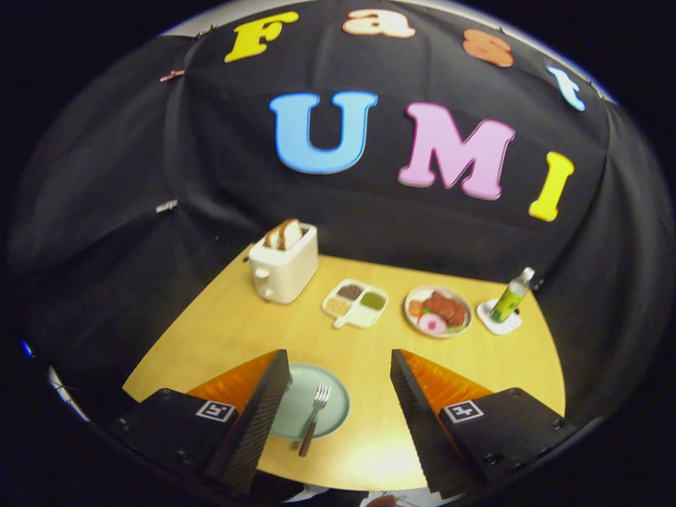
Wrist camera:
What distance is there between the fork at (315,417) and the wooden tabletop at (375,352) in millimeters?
About 230 millimeters, straight-line.

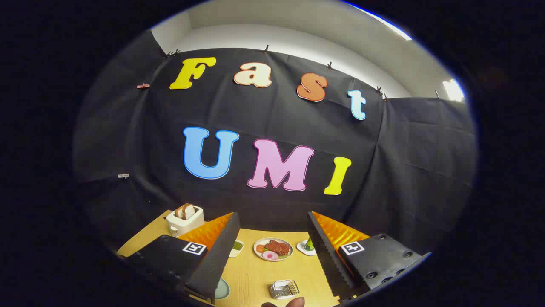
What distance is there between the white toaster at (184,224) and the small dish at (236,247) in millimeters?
About 292 millimeters, straight-line.

